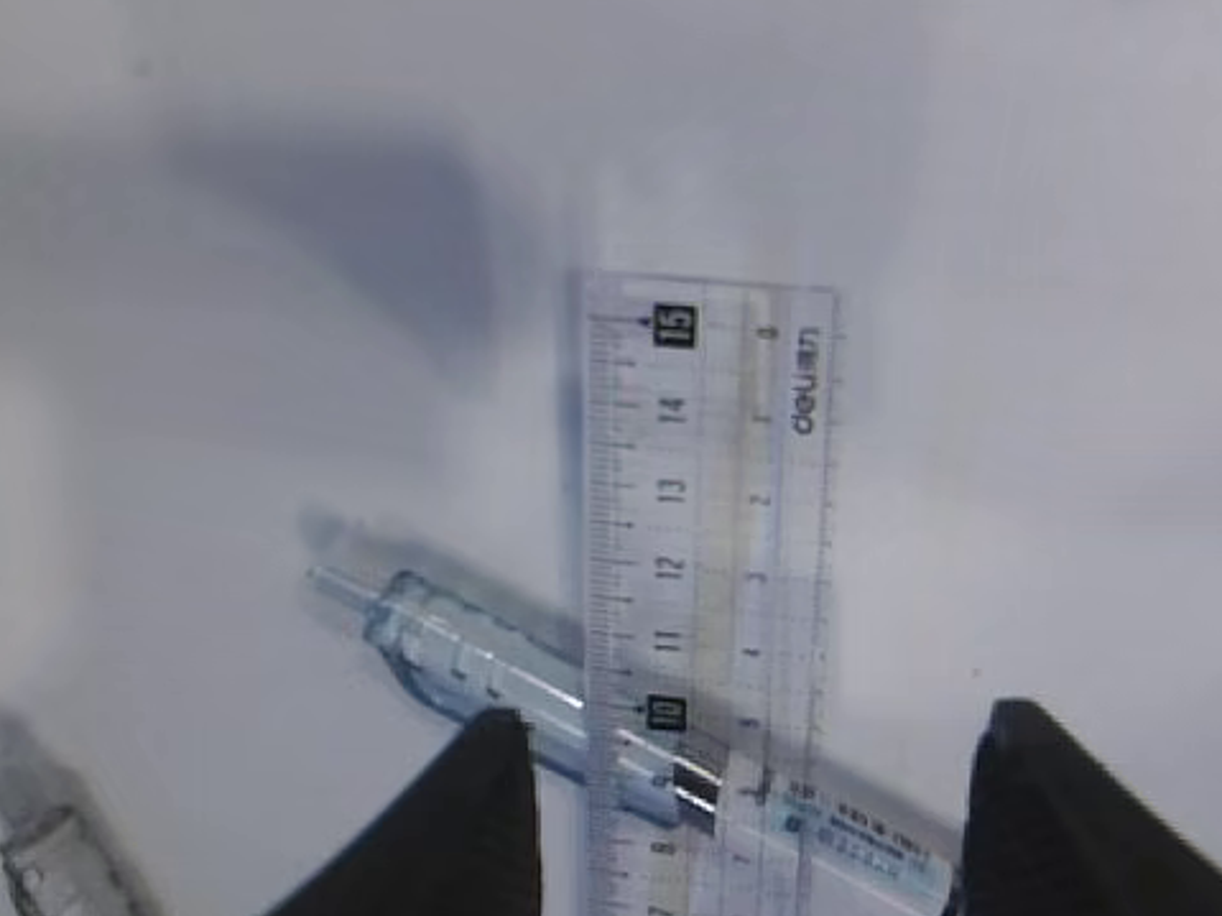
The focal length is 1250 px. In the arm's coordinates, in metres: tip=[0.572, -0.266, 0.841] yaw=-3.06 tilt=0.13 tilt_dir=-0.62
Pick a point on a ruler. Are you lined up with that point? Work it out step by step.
Ruler: at (707, 373)
Going straight down, the gripper lands at: (768, 580)
Gap right in the image: about -0.007 m
Gap up in the image: about 0.028 m
Image right, in the arm's axes = (cos(yaw), sin(yaw)) = (cos(-3.06), sin(-3.06)) = (-0.997, -0.082)
Image up, in the arm's axes = (-sin(yaw), cos(yaw)) = (0.082, -0.997)
Move = gap right * image right + gap up * image up = -0.007 * (-0.997, -0.082) + 0.028 * (0.082, -0.997) = (0.009, -0.027) m
Goal = tip + move = (0.572, -0.266) + (0.009, -0.027) = (0.581, -0.293) m
Distance to move = sqrt(0.009^2 + (-0.027)^2) = 0.028 m
Lined up (within 0.02 m)? 0.028 >= 0.02, so no
